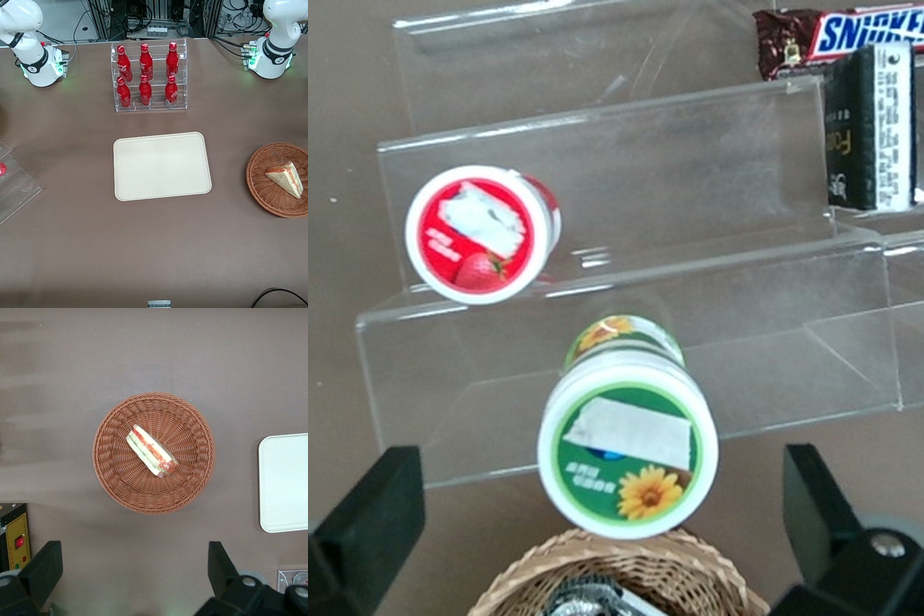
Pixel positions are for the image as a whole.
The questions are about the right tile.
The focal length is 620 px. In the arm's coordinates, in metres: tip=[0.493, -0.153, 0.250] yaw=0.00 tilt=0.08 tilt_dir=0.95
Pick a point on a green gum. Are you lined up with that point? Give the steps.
Green gum: pixel (629, 441)
Going straight down, the gripper lands at: (608, 414)
Gap right in the picture ≈ 0.006 m
Gap up in the picture ≈ -0.008 m
Picture right, in the arm's axes = (cos(yaw), sin(yaw)) = (cos(0.00), sin(0.00)) = (1.000, 0.000)
Picture up, in the arm's axes = (-sin(yaw), cos(yaw)) = (0.000, 1.000)
Move = gap right × picture right + gap up × picture up = 0.006 × (1.000, 0.000) + (-0.008) × (0.000, 1.000) = (0.006, -0.008) m
Goal = tip + move = (0.493, -0.153) + (0.006, -0.008) = (0.499, -0.161) m
Length of the move = √(0.006² + (-0.008)²) = 0.010 m
Lined up (within 0.02 m)? 0.010 < 0.02, so yes
